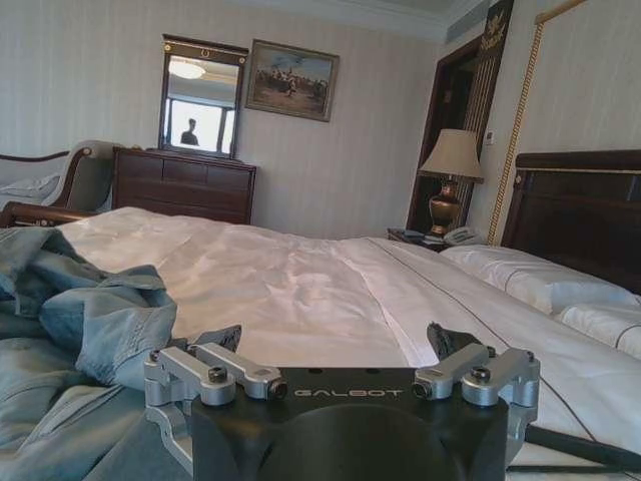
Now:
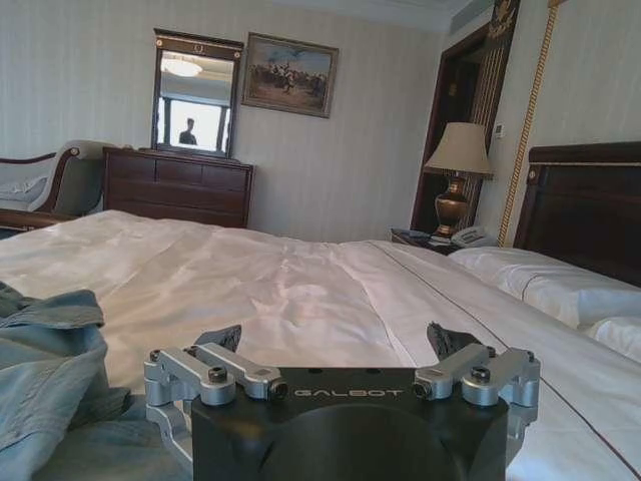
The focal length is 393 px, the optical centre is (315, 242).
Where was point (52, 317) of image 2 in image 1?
[135, 281]
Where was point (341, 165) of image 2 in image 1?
[340, 167]
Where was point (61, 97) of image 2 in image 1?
[72, 98]
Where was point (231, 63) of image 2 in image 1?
[236, 68]
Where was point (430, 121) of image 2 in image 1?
[425, 127]
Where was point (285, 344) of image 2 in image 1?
[298, 320]
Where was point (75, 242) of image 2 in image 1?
[105, 233]
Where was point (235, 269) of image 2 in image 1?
[249, 259]
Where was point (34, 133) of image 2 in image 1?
[45, 133]
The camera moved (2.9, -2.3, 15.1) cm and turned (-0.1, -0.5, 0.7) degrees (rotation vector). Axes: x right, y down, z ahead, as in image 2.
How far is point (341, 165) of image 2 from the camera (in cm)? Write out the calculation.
Same point in image 1: (340, 167)
Lens distortion: small
With the camera's turn undone = (340, 167) rotated by (0.1, 0.5, -0.7) degrees = (343, 166)
Parallax in x = 343 − 341 = 2 px, too small to triangulate
Depth ≈ 378.5 cm
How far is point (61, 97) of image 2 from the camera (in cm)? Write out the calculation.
Same point in image 1: (72, 98)
Lens distortion: small
With the camera's turn undone = (72, 98) rotated by (0.1, 0.5, -0.7) degrees = (75, 101)
Parallax in x = 75 − 61 = 14 px
Pixels from centre = 75 − 315 = -240 px
Depth = (focal length × move right − pixels from centre × move ahead) / parallax = (393 × 2.9 − (-240) × 15.1) / 14 = (1139.7 − (-3624)) / 14 = 4763.7 / 14 = 340.3 cm
